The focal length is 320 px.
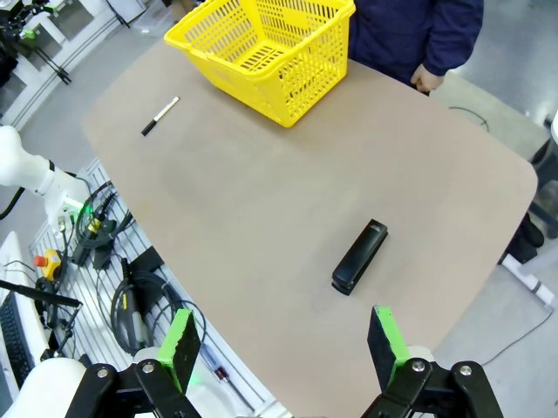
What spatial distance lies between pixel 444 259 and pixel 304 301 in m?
0.231

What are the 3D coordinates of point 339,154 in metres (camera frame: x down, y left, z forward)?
(-0.118, -0.122, 0.567)

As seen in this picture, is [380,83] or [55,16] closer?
[380,83]

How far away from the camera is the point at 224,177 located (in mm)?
669

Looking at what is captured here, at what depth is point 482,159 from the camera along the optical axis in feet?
1.465

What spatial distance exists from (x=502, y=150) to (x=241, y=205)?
49.9cm

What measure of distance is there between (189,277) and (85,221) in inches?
16.75

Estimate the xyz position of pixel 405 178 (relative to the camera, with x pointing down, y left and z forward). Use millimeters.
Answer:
(-67, -221, 497)

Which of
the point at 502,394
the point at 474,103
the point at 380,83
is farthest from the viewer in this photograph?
the point at 474,103

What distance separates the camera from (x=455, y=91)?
4.664 feet

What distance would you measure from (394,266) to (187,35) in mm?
642

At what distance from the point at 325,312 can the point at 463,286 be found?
0.713ft

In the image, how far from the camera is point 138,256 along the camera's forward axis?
2.233 feet

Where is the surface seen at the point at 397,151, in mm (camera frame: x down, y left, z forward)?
(-119, -217, 520)

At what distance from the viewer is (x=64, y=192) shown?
2.616 feet

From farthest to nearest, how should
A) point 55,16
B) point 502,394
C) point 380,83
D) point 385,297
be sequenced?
point 55,16, point 502,394, point 380,83, point 385,297

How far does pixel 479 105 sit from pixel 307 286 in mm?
1489

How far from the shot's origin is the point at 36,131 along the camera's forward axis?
114.76 inches

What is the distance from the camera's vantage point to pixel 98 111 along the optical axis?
1031 mm

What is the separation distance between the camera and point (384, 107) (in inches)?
21.96

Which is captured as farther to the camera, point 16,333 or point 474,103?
point 474,103

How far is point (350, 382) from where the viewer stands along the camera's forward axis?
427 mm

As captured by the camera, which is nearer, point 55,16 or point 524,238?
point 524,238
